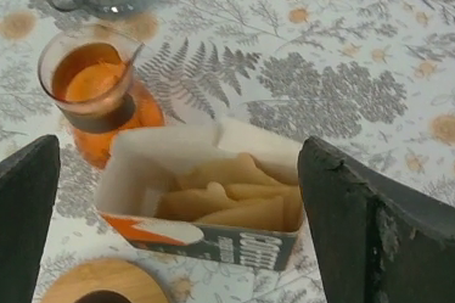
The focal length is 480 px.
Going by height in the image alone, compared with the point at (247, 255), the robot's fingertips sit higher.
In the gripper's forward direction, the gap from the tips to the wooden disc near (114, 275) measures 5.3 centimetres.
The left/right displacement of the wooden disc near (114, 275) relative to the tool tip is 5.5 centimetres left.
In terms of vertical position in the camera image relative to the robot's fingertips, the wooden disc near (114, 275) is further down.
